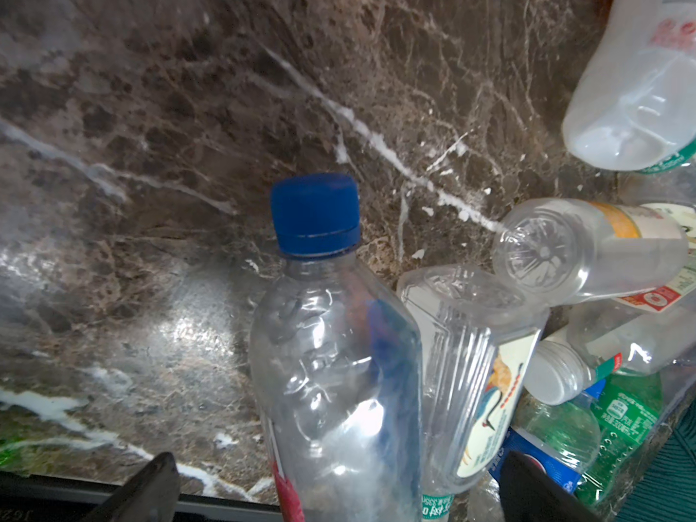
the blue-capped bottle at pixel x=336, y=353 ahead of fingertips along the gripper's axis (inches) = 0.9
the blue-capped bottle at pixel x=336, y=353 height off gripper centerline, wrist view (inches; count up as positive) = +0.9
